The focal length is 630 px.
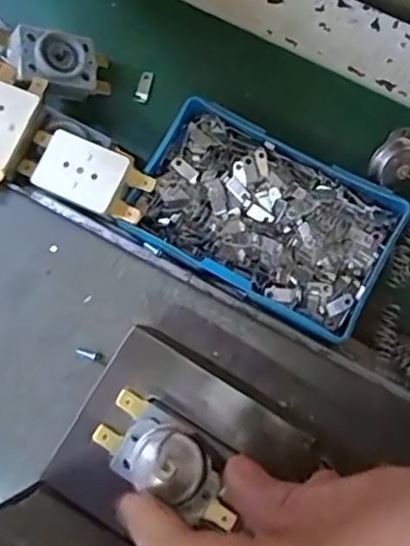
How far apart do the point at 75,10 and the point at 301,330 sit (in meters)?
0.203

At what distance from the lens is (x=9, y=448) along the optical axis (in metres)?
0.273

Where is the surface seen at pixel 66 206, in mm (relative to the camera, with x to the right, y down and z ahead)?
(-63, -31, 292)

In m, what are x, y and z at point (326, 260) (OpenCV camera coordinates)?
(0.055, -0.006, 0.284)

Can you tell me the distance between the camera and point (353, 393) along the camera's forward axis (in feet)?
0.850

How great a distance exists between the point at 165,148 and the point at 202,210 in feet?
0.110

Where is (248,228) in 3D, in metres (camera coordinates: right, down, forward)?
(0.020, -0.021, 0.293)

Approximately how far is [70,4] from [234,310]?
0.186 meters

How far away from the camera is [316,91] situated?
11.98 inches

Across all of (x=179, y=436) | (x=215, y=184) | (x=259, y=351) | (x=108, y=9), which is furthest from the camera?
(x=108, y=9)

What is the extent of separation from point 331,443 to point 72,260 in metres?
0.133

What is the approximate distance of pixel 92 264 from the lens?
279mm

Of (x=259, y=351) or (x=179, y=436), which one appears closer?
(x=179, y=436)

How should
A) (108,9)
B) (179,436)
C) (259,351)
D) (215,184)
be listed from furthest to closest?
1. (108,9)
2. (215,184)
3. (259,351)
4. (179,436)

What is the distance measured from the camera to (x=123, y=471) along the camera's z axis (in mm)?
233

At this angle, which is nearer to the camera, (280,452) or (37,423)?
(280,452)

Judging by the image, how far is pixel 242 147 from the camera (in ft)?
0.955

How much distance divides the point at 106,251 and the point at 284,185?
87mm

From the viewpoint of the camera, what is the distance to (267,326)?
273mm

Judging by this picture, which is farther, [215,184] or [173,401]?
[215,184]

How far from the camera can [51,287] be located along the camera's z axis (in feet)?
0.917

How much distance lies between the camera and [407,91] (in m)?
0.298

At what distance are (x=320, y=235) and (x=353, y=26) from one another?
4.40 inches
